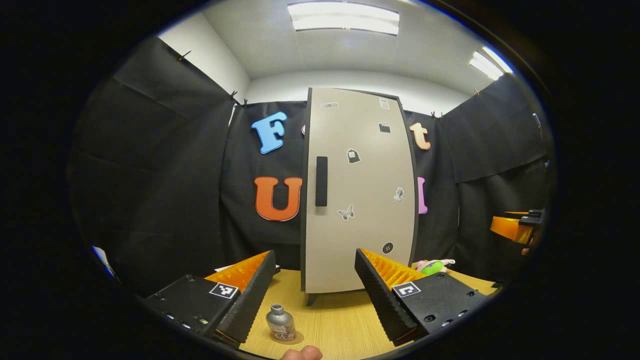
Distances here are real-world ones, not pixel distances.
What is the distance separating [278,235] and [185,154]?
29.74 inches

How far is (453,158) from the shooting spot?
34.07 inches

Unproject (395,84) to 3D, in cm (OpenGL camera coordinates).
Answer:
(99.6, 141.2, -153.3)

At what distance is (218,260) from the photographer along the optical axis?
2.395ft

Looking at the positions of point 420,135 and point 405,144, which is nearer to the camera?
point 405,144

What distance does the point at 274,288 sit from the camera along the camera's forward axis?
0.558 meters

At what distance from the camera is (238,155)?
0.955 m

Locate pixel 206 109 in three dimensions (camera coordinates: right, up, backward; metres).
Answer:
(-0.732, 0.532, -0.754)

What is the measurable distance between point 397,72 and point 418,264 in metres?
2.498

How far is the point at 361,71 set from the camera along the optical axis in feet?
5.428

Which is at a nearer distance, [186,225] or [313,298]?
[313,298]

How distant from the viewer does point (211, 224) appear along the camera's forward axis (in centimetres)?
76.7

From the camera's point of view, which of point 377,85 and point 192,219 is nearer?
point 192,219

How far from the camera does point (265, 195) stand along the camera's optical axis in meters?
0.888

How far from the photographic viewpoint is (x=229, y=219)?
856mm

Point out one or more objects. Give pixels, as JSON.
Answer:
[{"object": "wooden table", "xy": [340, 320]}, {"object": "small round brown coaster", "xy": [298, 338]}]

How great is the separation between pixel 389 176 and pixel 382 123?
8.71 inches

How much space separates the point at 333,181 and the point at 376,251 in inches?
10.94
